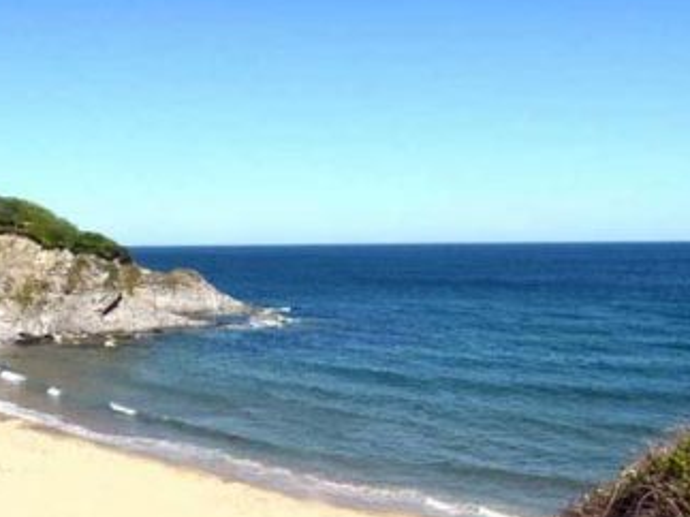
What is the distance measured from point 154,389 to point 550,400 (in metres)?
16.0

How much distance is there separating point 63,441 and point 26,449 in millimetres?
1847

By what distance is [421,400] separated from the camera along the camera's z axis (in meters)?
42.2

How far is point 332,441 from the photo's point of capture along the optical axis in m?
35.4

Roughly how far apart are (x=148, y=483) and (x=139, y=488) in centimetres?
55

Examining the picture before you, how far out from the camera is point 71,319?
68163mm

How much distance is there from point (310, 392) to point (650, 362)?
15.9 meters

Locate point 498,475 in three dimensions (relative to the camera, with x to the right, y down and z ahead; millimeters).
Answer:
(3935, 5706, 30074)

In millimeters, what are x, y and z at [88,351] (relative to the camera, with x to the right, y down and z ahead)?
(-13958, 5046, 59293)

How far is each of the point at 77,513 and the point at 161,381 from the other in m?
22.9

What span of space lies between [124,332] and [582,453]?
42544 mm

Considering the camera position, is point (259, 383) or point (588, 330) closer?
point (259, 383)

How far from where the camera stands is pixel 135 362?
55.0m

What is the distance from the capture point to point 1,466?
30.5m

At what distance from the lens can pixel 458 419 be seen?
38.1 m

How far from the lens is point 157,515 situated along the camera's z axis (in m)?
25.5

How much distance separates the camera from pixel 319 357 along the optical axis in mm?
56497

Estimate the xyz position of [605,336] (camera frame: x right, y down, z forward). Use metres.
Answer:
(13.84, 4.23, 62.55)

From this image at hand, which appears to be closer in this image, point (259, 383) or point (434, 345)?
point (259, 383)

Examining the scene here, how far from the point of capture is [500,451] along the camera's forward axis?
32.9 metres
